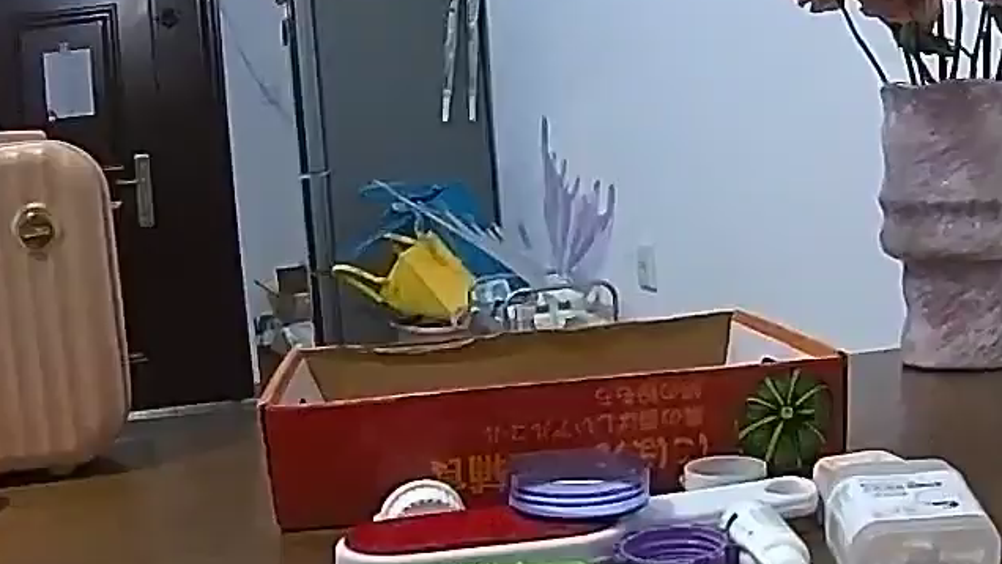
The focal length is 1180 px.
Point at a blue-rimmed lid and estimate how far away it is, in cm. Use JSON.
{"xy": [574, 490], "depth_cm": 52.3}
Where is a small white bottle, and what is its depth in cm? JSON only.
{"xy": [771, 558], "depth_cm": 46.8}
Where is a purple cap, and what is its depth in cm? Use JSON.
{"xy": [678, 547], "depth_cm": 50.0}
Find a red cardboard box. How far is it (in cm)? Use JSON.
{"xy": [545, 408], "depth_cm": 61.2}
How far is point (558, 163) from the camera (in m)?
2.832
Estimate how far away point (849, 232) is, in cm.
151.3
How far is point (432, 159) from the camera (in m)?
3.461
